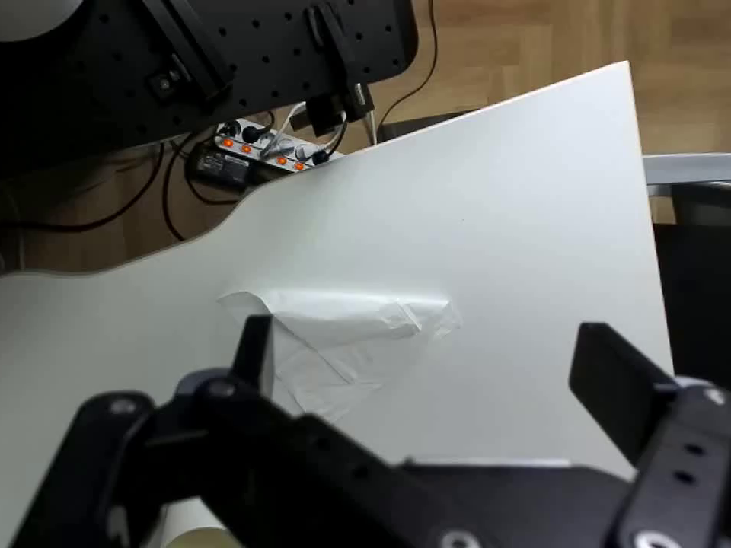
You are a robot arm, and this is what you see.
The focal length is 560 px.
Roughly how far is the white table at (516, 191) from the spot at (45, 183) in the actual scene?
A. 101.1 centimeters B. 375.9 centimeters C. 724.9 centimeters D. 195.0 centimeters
A
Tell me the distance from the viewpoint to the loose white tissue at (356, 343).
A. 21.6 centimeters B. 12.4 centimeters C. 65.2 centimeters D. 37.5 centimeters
C
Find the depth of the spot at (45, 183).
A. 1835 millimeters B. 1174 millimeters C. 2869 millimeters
B
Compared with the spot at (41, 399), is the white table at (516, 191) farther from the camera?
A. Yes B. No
A
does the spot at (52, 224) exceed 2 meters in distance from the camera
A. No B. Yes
A
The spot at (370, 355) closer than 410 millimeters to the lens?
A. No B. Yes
A
